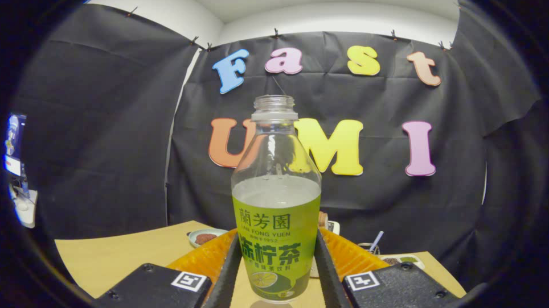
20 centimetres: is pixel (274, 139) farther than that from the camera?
No
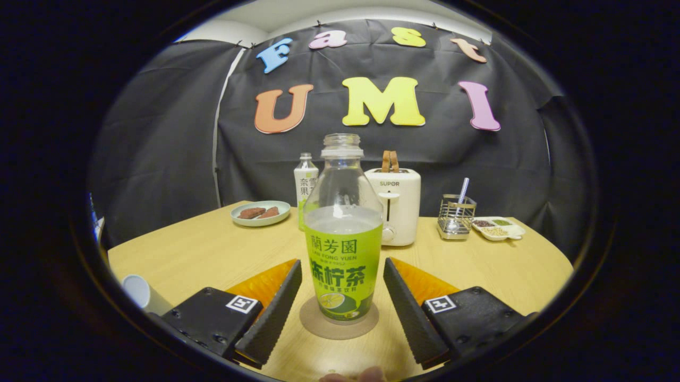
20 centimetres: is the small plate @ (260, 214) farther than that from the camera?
Yes
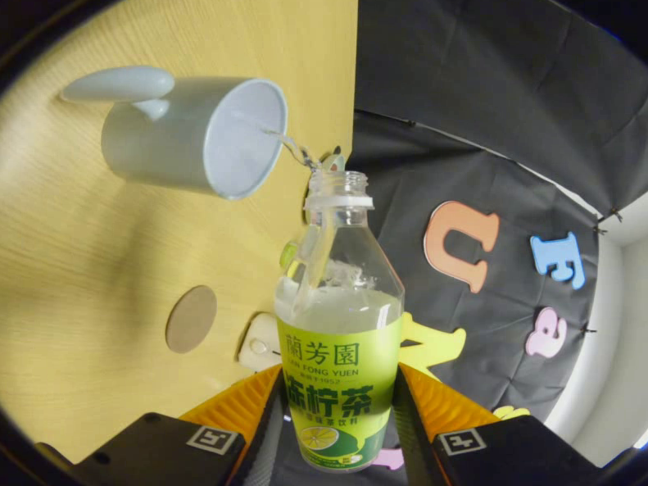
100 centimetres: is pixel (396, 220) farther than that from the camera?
No
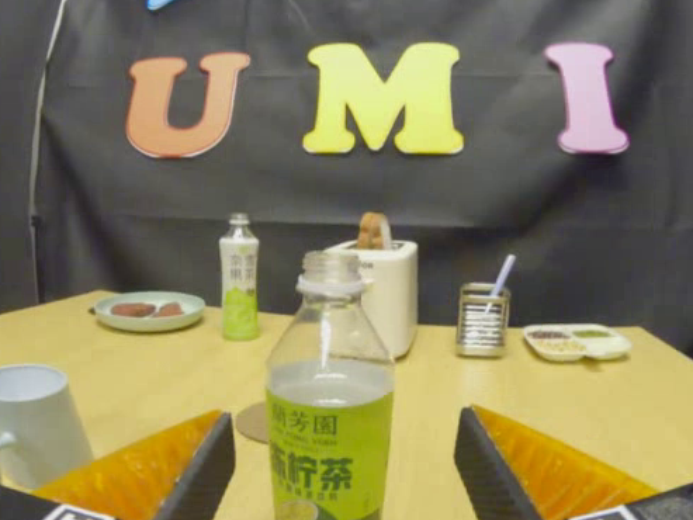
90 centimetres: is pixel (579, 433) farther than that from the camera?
No
